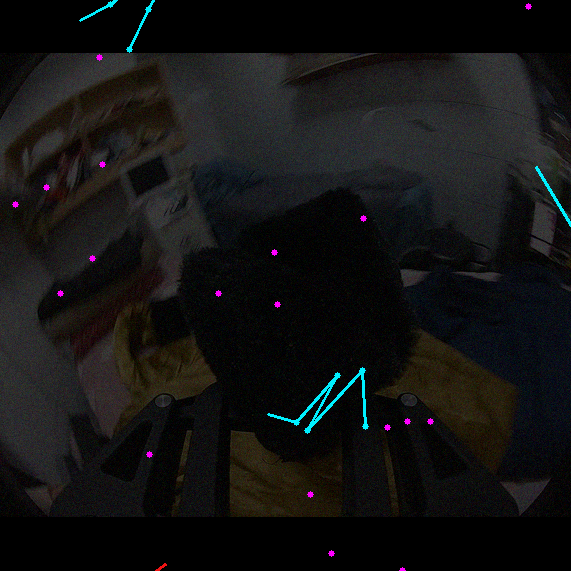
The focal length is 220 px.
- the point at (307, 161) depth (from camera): 171 cm
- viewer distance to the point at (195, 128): 211 cm
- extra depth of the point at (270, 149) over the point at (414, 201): 110 cm
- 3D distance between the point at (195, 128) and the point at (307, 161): 166 cm
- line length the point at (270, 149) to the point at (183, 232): 128 cm
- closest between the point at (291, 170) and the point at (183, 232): the point at (183, 232)
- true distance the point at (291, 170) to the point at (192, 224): 111 cm
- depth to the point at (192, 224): 133 cm
